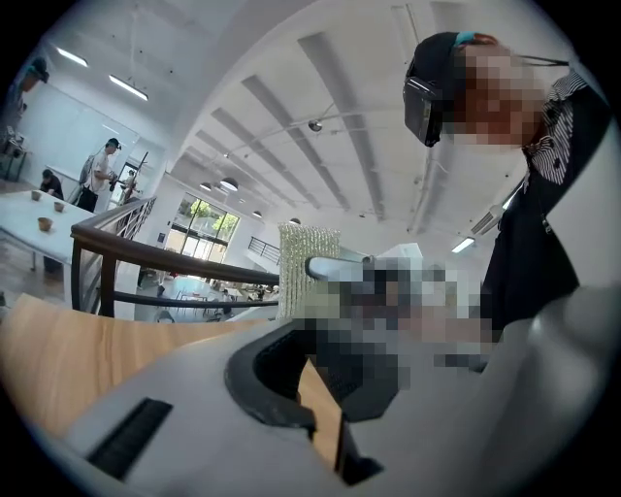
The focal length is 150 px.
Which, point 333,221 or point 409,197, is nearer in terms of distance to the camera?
point 409,197

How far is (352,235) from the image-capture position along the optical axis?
5.91 meters

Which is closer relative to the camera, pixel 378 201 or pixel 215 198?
pixel 378 201

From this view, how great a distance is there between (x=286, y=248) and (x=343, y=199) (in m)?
5.68

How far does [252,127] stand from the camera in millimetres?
3079

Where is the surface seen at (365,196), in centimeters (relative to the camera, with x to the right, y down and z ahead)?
(184.9, -157.1, 447.8)

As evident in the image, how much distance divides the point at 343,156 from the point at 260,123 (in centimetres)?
221.3

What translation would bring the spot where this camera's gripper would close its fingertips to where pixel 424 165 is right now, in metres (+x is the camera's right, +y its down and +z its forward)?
(1.932, -1.381, 1.788)

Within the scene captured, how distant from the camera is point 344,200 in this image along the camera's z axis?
5507 mm

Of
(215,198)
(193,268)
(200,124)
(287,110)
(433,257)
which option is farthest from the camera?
(215,198)

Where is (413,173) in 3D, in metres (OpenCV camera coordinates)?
(2.172, -1.476, 2.468)

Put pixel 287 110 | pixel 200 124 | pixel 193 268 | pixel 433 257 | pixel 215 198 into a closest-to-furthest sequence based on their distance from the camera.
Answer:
1. pixel 193 268
2. pixel 287 110
3. pixel 200 124
4. pixel 433 257
5. pixel 215 198

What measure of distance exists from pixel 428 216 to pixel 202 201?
919.1 centimetres

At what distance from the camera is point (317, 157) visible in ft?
12.01

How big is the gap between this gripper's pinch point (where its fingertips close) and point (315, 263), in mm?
71

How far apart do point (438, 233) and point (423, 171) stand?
10.276ft

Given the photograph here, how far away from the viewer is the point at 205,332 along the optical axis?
20.51 inches

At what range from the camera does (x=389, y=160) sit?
2544mm

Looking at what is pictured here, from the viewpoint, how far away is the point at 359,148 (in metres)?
2.53

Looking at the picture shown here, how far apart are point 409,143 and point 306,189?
14.157ft

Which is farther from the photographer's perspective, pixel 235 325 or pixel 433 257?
pixel 433 257

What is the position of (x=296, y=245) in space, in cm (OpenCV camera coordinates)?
(-1.6, 0.1, 18.8)

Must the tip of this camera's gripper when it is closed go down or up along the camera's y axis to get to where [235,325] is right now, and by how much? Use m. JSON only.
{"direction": "down", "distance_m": 0.388}

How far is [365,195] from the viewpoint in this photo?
4414 millimetres

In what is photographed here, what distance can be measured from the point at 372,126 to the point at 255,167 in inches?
172.09

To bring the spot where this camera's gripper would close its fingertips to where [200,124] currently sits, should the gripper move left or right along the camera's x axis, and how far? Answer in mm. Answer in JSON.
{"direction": "left", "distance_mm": 3210}

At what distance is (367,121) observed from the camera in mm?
1928
